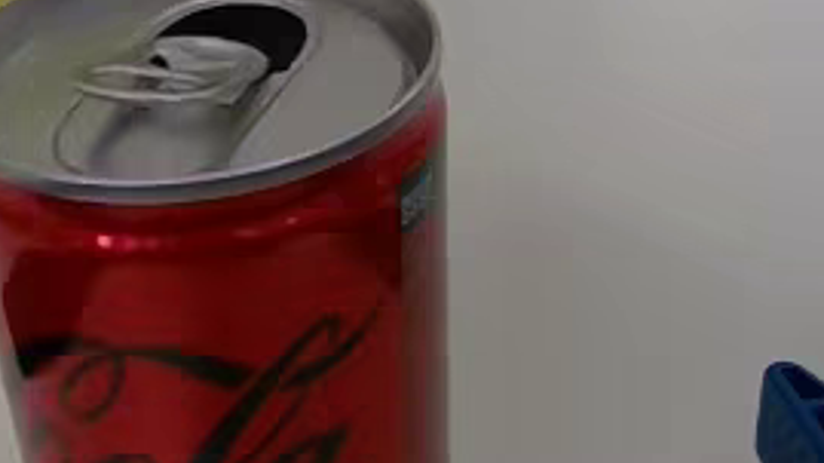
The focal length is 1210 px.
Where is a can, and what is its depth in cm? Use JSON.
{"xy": [212, 256], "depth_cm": 10.8}
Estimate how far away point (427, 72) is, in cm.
12.2
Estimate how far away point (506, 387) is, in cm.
22.1
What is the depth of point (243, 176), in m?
0.106
